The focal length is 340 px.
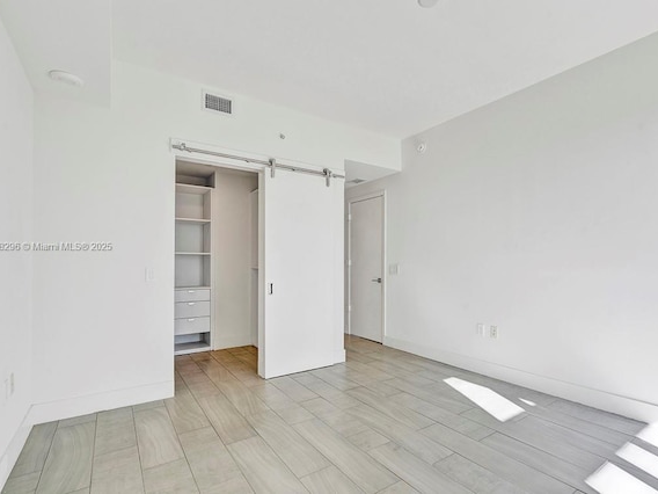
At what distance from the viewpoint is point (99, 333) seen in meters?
2.81

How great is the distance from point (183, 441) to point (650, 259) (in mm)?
3641

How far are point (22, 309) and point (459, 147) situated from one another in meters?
4.26

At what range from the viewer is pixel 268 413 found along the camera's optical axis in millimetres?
2742

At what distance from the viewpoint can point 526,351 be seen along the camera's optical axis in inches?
128

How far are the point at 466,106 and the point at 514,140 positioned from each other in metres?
0.68

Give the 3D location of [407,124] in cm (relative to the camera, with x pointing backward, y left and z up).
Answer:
(-423, -99, 153)

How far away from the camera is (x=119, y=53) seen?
2.82m

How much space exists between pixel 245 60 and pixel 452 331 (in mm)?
3518

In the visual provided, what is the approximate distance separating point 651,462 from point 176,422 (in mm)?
3177

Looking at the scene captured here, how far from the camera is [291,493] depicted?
70.5 inches

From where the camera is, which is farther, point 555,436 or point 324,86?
point 324,86

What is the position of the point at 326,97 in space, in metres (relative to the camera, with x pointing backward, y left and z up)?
(-3.53, 0.02, 1.55)

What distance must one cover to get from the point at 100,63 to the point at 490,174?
3546 mm

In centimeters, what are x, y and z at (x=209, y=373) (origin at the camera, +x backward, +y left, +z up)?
(-369, 128, -136)

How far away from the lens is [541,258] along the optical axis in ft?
10.4

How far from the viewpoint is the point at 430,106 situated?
3.71 meters

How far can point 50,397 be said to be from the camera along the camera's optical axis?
104 inches

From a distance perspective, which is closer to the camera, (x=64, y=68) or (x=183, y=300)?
(x=64, y=68)

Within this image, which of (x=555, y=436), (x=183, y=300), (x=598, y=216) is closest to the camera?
(x=555, y=436)

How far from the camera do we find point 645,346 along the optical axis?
2514 mm

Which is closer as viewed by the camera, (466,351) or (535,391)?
(535,391)

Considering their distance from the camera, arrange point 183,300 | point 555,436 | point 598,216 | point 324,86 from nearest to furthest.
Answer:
point 555,436 < point 598,216 < point 324,86 < point 183,300
